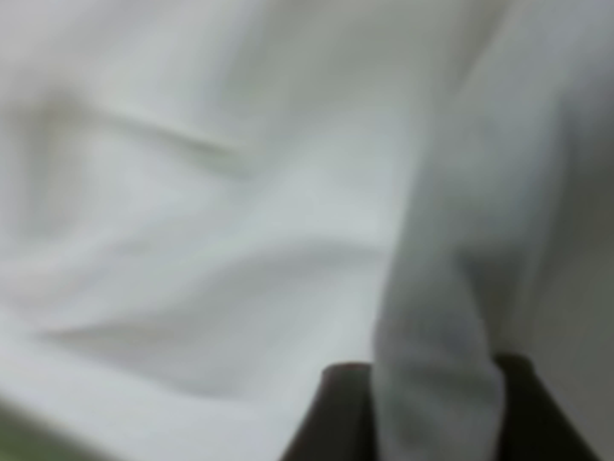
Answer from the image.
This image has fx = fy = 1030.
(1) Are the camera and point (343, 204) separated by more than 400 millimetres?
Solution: No.
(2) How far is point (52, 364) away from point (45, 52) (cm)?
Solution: 6.1
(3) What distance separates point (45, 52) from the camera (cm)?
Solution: 17.6
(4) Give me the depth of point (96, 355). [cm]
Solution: 20.1
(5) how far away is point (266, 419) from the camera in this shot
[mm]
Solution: 204
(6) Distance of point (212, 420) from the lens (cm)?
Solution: 20.5
